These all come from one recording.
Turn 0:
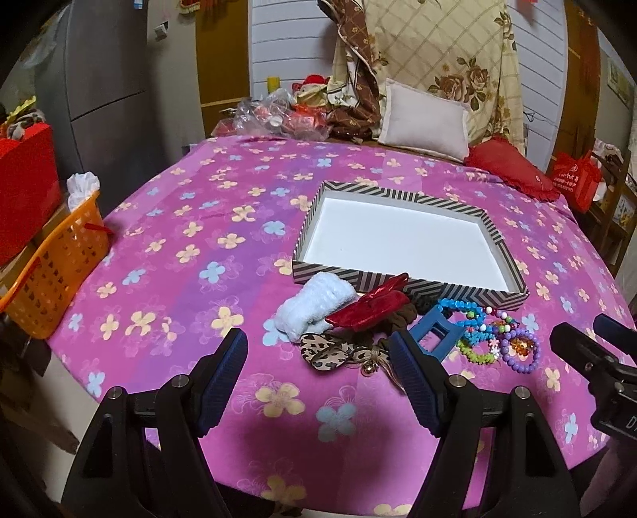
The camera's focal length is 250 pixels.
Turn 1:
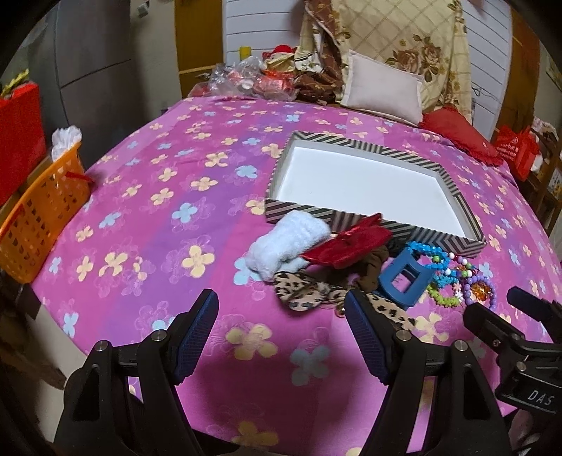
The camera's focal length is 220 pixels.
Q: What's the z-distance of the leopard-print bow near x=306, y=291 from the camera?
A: around 0.177 m
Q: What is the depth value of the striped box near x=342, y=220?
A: around 0.241 m
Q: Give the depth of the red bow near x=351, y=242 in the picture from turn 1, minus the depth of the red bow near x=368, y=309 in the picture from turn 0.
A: -0.038 m
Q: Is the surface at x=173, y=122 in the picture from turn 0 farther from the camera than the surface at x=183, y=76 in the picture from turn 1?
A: yes
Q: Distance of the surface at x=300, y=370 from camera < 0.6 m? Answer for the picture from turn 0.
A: yes
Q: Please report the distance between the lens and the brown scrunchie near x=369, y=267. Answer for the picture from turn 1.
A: around 0.193 m
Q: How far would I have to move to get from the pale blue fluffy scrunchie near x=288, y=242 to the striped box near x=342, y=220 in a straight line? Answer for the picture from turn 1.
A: around 0.078 m
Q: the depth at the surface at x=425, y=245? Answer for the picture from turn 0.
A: around 0.367 m
